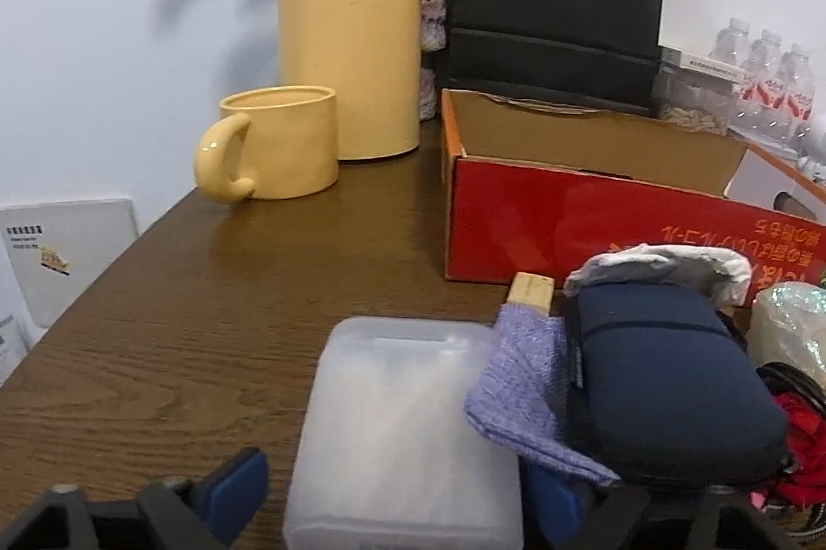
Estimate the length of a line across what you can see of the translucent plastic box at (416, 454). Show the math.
Actual size: about 6.1 cm
Edge pixels: (296, 450), (517, 459)
Apparent size = sqrt((517 - 296)^2 + (459 - 450)^2) = 221 px
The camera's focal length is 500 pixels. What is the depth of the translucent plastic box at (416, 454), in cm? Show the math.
Depth = focal length * actual size / apparent size = 500 * 6.1 / 221 = 13.8 cm
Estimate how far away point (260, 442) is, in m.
0.185
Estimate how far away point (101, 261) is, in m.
0.890
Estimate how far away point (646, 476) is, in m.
0.117
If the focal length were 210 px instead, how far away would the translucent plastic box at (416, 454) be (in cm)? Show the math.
Depth = focal length * actual size / apparent size = 210 * 6.1 / 221 = 5.8 cm
